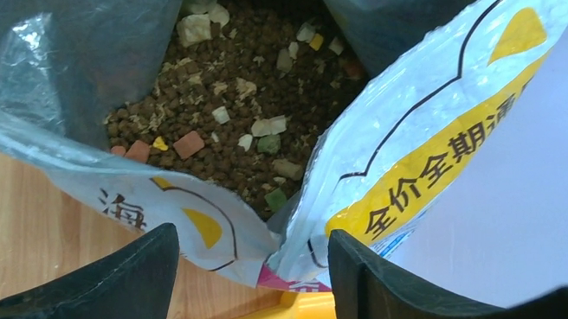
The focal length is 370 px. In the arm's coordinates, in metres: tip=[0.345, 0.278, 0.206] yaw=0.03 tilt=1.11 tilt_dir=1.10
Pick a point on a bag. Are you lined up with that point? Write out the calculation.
Bag: pixel (26, 60)
Where the gripper would land, going straight down: (251, 234)
Gap right in the picture ≈ -0.068 m
Gap up in the picture ≈ 0.071 m
Picture right, in the arm's axes = (cos(yaw), sin(yaw)) = (cos(0.03), sin(0.03)) = (1.000, 0.030)
Picture up, in the arm's axes = (-sin(yaw), cos(yaw)) = (-0.030, 1.000)
Move = gap right * picture right + gap up * picture up = -0.068 * (1.000, 0.030) + 0.071 * (-0.030, 1.000) = (-0.070, 0.069) m
Target = tip + move = (0.345, 0.278) + (-0.070, 0.069) = (0.275, 0.347) m
Distance to move = sqrt((-0.070)^2 + 0.069^2) = 0.098 m
Lined up (within 0.02 m)? 0.098 >= 0.02, so no
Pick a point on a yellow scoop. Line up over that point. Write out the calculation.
Yellow scoop: pixel (304, 315)
Where the gripper would land, going straight down: (251, 234)
Gap right in the picture ≈ 0.206 m
Gap up in the picture ≈ -0.111 m
Picture right, in the arm's axes = (cos(yaw), sin(yaw)) = (cos(0.03), sin(0.03)) = (1.000, 0.030)
Picture up, in the arm's axes = (-sin(yaw), cos(yaw)) = (-0.030, 1.000)
Move = gap right * picture right + gap up * picture up = 0.206 * (1.000, 0.030) + (-0.111) * (-0.030, 1.000) = (0.209, -0.105) m
Target = tip + move = (0.345, 0.278) + (0.209, -0.105) = (0.554, 0.173) m
Distance to move = sqrt(0.209^2 + (-0.105)^2) = 0.234 m
Lined up to begin with (within 0.02 m)? 0.234 >= 0.02, so no
